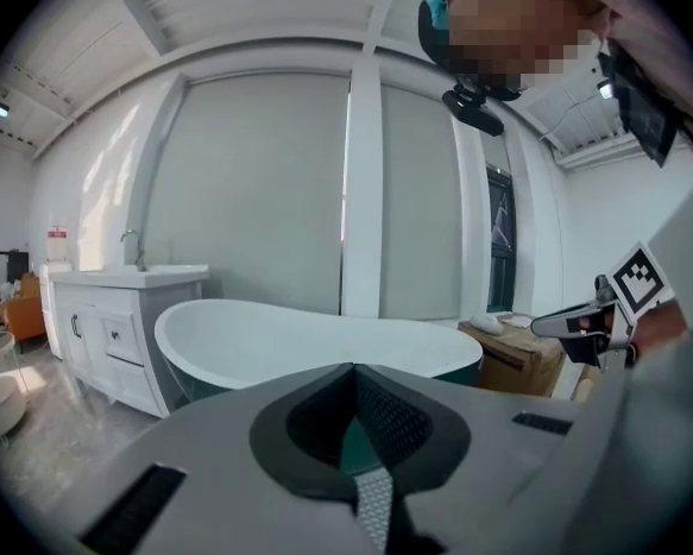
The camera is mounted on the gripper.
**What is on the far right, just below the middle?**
It is a gripper-like device with a square black-and-white marker on it.

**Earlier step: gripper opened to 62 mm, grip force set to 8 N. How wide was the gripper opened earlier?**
62 mm

**how far is the bathtub at x=319, y=340 from pixel x=303, y=132 in real life**
Best guess: 139.0 cm.

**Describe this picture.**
A wide-angle view over a gripper shows a freestanding bathtub, a white sink cabinet, tall covered windows and a person with a blurred face holding another device on the right.

**Depth of pixel x=392, y=309 from the viewer?**
Somewhere near 127.2 cm.

**between pixel x=336, y=277 and pixel x=424, y=327 which is further from camera**
That's pixel x=336, y=277.

**Is pixel x=388, y=254 nearer the camera than the bathtub at x=319, y=340 is?**
Nope.

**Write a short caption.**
A gripper's view of a bright room with a bathtub and a sink cabinet.

